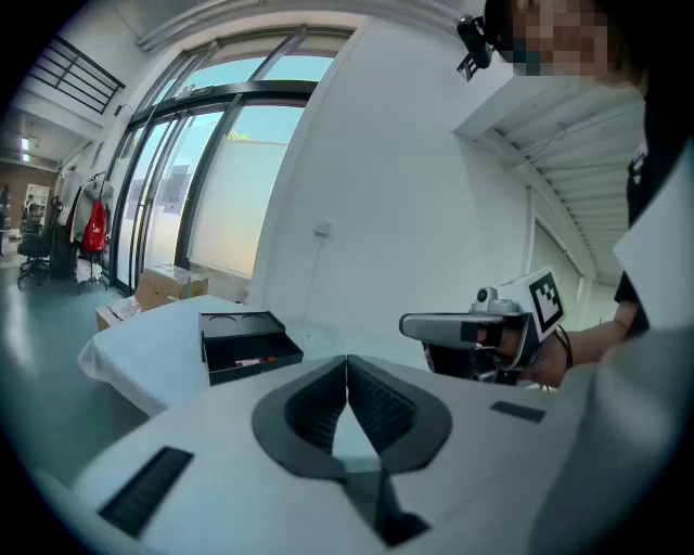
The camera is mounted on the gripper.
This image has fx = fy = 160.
The straight-line distance between the surface at (231, 269) and the surface at (326, 243) is ninety-seven centimetres.
As the crow flies, the surface at (236, 245) to the surface at (293, 258) is seventy-two centimetres.
From the viewpoint of this photo, the surface at (487, 211) is one hundred five centimetres away.
The estimated depth of the surface at (231, 269) from the camera is one hundred twenty-nine centimetres.
Of the surface at (236, 245) and the surface at (445, 218), the camera is closer to the surface at (445, 218).
The distance between the lens and the surface at (293, 258) is ninety-eight centimetres.
The surface at (326, 243) is at a depth of ninety-nine centimetres.
